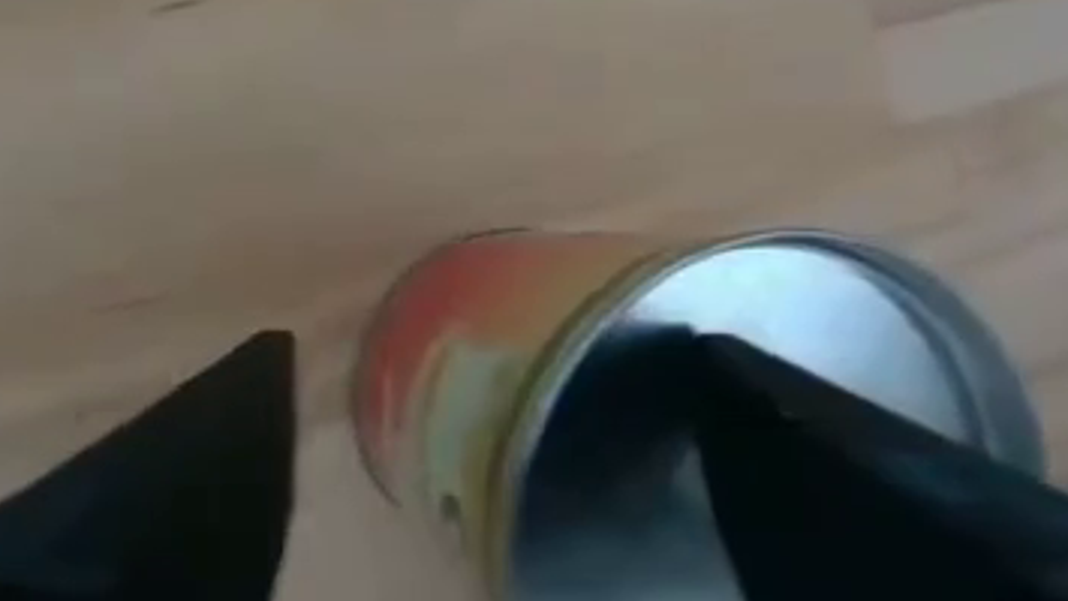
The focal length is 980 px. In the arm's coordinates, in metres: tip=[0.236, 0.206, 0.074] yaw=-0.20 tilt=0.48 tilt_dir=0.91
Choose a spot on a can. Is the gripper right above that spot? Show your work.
Can: pixel (537, 458)
Going straight down, the gripper lands at: (509, 386)
Error right in the image ≈ 0.000 m
Error up in the image ≈ -0.006 m
Image right, in the arm's axes = (cos(yaw), sin(yaw)) = (cos(-0.20), sin(-0.20)) = (0.980, -0.199)
Image up, in the arm's axes = (-sin(yaw), cos(yaw)) = (0.199, 0.980)
Move = error right × image right + error up × image up = 0.000 × (0.980, -0.199) + (-0.006) × (0.199, 0.980) = (-0.001, -0.006) m
Target = tip + move = (0.236, 0.206) + (-0.001, -0.006) = (0.235, 0.200) m
Distance to move = √((-0.001)² + (-0.006)²) = 0.006 m
Lined up (within 0.02 m)? 0.006 < 0.02, so yes
